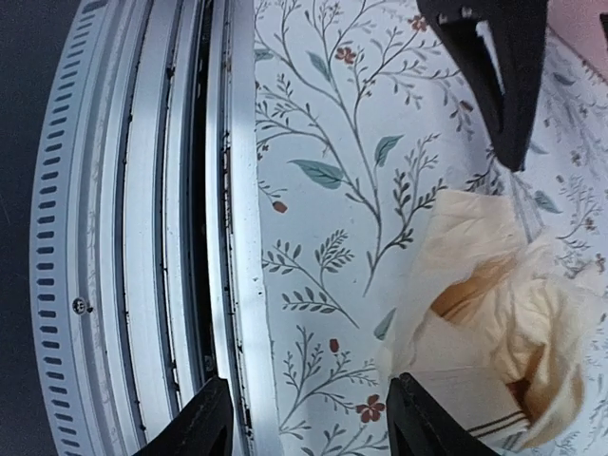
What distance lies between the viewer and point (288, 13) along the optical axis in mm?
213

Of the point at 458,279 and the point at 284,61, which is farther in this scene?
the point at 284,61

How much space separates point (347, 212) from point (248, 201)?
0.195ft

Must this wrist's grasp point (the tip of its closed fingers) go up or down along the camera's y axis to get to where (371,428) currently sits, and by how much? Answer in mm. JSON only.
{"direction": "down", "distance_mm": 74}

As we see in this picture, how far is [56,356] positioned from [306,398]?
173 mm

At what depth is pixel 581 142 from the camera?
0.211m

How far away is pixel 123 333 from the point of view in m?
0.174

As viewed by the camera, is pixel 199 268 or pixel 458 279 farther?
pixel 199 268

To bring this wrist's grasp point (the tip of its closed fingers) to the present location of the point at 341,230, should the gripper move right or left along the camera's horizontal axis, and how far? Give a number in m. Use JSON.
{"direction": "right", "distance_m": 0.020}

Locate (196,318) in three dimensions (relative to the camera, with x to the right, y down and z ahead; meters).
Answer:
(-0.067, 0.057, 0.185)

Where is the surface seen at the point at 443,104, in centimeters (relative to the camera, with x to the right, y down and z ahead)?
(9.9, -8.7, 20.7)

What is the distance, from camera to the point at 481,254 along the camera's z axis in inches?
7.29

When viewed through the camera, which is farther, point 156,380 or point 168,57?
point 168,57

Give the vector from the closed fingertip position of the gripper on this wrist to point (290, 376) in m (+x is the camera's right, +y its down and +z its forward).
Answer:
(-0.010, 0.036, 0.081)

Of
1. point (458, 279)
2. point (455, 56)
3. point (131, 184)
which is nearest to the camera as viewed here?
point (455, 56)

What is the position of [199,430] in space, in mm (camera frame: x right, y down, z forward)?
(-26, 51, 66)

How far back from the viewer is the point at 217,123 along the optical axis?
0.206 metres

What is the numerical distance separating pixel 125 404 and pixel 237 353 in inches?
3.36

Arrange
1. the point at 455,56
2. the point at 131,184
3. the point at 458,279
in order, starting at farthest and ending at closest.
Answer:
the point at 131,184
the point at 458,279
the point at 455,56

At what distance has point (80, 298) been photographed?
0.170 meters

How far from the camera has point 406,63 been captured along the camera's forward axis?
21.0 cm

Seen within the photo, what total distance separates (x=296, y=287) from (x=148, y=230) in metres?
0.097

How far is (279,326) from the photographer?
179mm

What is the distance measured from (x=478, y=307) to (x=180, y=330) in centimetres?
17.3

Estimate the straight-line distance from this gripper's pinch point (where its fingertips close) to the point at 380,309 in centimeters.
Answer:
9.9

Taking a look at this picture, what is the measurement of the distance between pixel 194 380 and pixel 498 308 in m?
0.183

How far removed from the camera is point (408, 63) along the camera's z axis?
0.691ft
